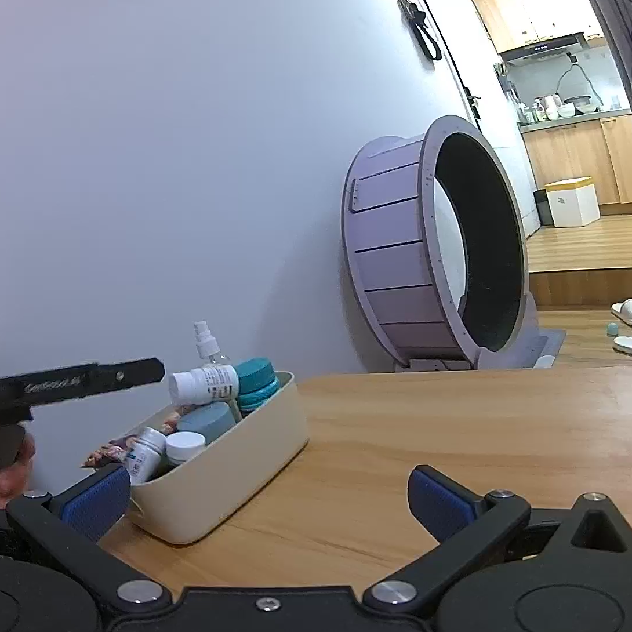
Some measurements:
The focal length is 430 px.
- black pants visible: NO
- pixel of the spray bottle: (207, 342)
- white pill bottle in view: YES
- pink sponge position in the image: Not visible
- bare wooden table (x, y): (487, 432)
